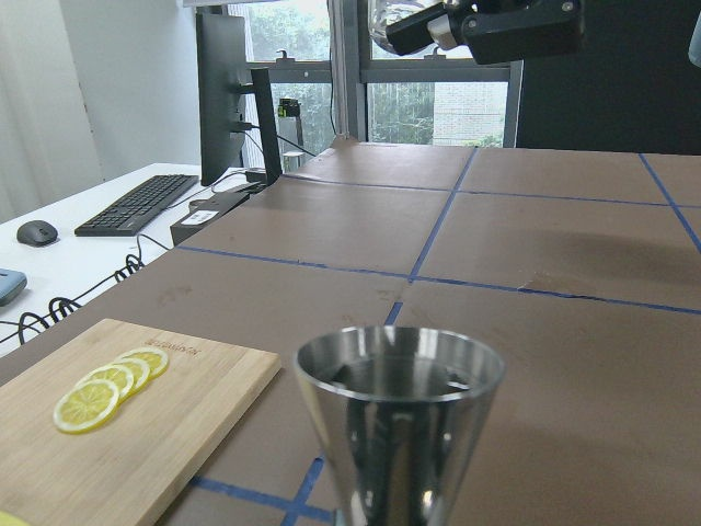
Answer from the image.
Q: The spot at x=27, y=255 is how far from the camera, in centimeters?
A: approx. 108.4 centimeters
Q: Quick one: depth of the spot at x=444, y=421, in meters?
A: approx. 0.100 meters
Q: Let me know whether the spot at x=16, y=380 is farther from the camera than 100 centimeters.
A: no
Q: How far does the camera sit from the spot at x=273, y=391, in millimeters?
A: approx. 507 millimeters
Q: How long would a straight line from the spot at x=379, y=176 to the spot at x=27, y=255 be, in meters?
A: approx. 0.781 meters
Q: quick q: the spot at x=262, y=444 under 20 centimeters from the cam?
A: no
